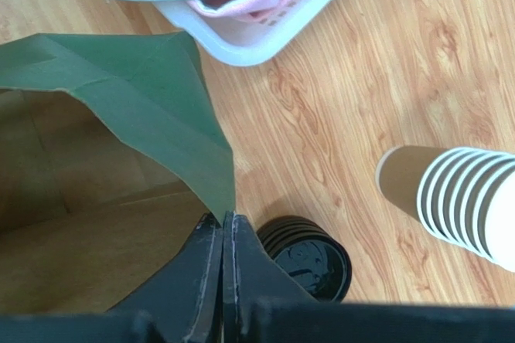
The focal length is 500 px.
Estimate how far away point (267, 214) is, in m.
0.512
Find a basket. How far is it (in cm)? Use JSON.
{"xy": [257, 42], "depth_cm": 36.2}
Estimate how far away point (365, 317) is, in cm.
3.4
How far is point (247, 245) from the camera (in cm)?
11.1
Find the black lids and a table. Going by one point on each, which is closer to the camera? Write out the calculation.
Black lids: at (303, 258), depth ~ 47.0 cm
Table: at (431, 61), depth ~ 52.9 cm
Compare the depths: 47.0 < 52.9
Closer: black lids
